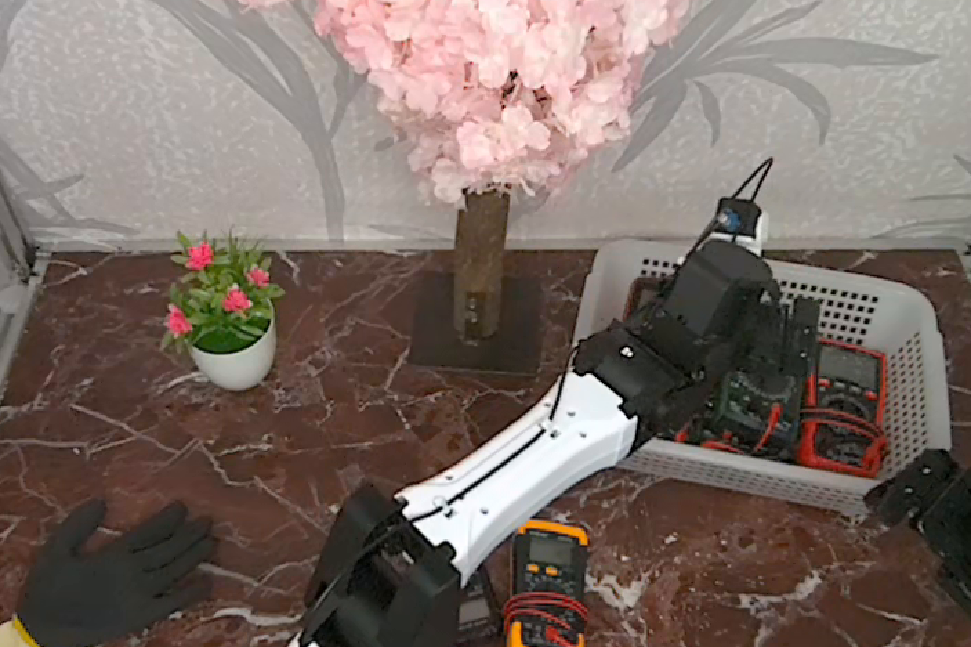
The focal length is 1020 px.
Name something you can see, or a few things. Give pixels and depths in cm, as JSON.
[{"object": "yellow ANENG multimeter", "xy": [547, 621], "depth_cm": 88.8}, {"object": "black tree base plate", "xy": [513, 355], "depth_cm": 113.2}]
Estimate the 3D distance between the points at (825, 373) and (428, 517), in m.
0.563
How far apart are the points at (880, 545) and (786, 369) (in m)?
0.250
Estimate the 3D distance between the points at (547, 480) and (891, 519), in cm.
26.4
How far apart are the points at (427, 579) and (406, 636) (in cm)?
4.5
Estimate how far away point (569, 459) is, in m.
0.701
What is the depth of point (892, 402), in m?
1.034
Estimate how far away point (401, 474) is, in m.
1.032
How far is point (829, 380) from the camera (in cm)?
103.2
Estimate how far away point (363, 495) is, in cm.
65.5
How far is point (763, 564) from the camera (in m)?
0.972
